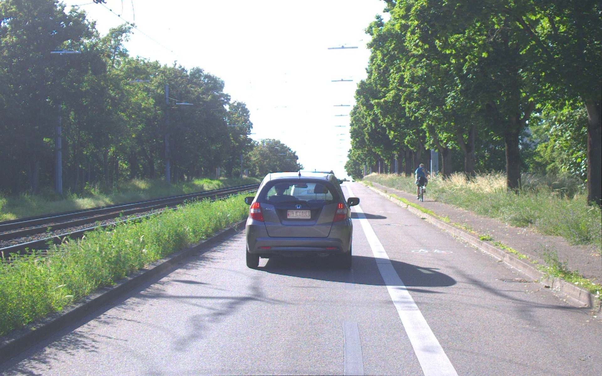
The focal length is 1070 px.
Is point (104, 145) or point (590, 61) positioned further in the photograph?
point (104, 145)

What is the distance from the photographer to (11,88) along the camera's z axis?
61838mm

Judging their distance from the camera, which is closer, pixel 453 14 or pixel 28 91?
pixel 453 14

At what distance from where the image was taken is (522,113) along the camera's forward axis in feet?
121

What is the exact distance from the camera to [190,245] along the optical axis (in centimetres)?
1885

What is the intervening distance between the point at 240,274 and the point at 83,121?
60735 mm

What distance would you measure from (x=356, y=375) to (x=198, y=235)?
12.3m

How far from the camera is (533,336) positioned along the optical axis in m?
10.2

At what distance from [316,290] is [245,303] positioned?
5.62ft

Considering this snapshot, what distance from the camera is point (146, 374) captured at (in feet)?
26.7

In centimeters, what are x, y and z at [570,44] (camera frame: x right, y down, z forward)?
(610, -313, 2411)

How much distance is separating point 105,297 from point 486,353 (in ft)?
15.6

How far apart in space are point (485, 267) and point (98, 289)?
7775mm

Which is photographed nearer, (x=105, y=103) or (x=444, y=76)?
(x=444, y=76)

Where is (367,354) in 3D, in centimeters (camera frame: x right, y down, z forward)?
(58, 144, 914)

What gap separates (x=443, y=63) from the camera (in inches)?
1592

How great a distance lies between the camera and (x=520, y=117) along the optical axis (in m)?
37.1

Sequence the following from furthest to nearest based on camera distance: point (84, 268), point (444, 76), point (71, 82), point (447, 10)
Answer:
point (71, 82) > point (444, 76) > point (447, 10) > point (84, 268)

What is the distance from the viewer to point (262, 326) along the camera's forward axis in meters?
10.7

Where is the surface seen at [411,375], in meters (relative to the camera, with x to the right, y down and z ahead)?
(0.85, 1.44, 8.15)

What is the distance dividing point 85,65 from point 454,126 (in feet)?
84.0

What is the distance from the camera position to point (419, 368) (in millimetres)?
8484

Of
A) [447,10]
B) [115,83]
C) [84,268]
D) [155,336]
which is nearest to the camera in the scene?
[155,336]
